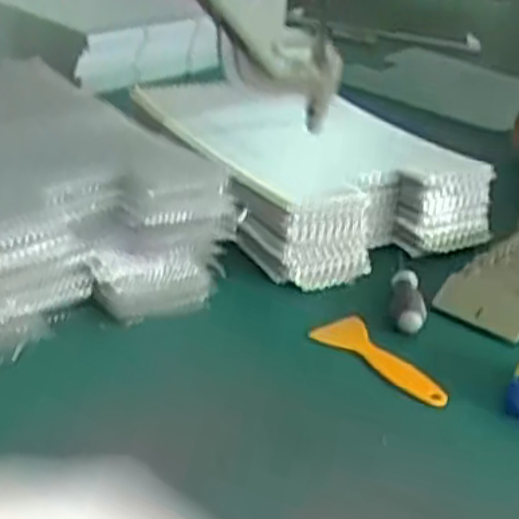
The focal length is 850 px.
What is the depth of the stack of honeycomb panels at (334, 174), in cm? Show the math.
Edge pixels: (159, 125), (492, 167)
True span ~ 35.3 cm
Span in the image = sqrt((492 - 159)**2 + (167 - 125)**2) = 336 px
Depth = focal length * true span / span in the image = 850 * 35.3 / 336 = 89.3 cm
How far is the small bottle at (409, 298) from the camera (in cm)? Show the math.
Edge pixels: (398, 271), (416, 333)
True span ~ 5.8 cm
Span in the image = sqrt((416 - 398)**2 + (333 - 271)**2) = 65 px
Depth = focal length * true span / span in the image = 850 * 5.8 / 65 = 75.8 cm
